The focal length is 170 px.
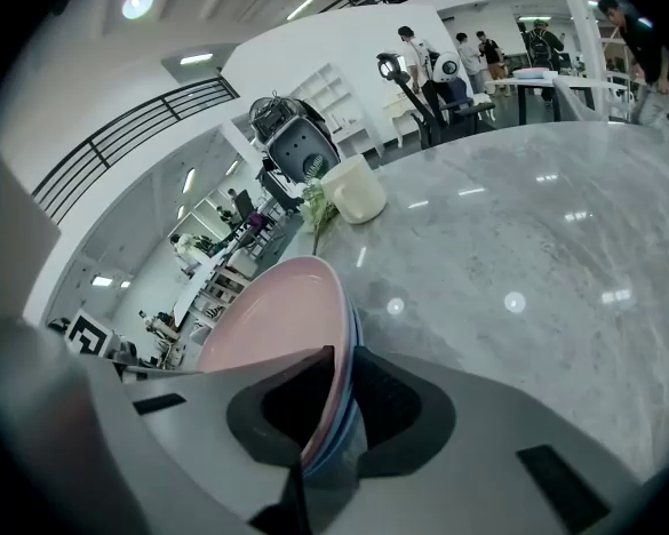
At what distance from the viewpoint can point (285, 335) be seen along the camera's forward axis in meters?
0.166

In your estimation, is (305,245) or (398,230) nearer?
(398,230)

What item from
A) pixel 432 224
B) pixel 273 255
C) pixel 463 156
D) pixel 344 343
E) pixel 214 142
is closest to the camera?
pixel 344 343

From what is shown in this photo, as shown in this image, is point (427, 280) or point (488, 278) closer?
point (488, 278)

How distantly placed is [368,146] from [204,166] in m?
4.560

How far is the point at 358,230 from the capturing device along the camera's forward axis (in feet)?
0.947

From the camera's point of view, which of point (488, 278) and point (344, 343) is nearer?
point (344, 343)

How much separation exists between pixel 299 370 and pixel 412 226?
0.714 ft

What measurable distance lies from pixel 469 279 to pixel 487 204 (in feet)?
0.377

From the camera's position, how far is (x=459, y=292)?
0.449ft

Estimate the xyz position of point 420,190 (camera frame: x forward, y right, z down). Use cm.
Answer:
(25.8, 14.5, -13.1)

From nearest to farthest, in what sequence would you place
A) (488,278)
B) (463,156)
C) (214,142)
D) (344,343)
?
(344,343)
(488,278)
(463,156)
(214,142)

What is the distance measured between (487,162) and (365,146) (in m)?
3.687

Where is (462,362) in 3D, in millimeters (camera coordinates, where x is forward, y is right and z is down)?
(105, 98, 75)

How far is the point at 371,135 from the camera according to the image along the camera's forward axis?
2.517 metres

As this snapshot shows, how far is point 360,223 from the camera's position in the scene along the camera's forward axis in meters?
0.295

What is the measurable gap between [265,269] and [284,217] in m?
1.624

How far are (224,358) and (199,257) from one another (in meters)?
1.289

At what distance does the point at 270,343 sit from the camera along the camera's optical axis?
0.174 metres

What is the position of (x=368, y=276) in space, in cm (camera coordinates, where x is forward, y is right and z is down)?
(21.5, 4.3, 1.1)

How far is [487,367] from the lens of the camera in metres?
0.091

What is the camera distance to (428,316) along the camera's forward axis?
0.143m

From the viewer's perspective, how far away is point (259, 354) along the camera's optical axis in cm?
17.5
